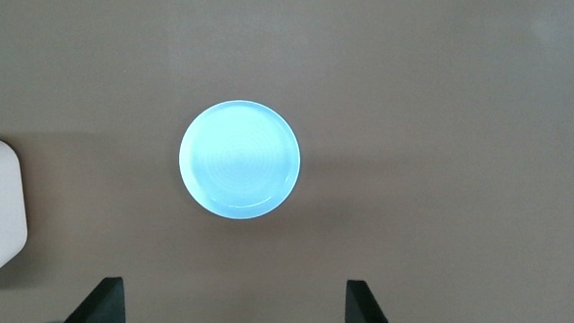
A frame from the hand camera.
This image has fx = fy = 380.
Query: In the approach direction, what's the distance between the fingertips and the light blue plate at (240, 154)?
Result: 0.430 meters
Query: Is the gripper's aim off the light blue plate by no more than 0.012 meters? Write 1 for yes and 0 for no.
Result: 0
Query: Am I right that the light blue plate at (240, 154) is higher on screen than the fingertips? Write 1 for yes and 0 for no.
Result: 1
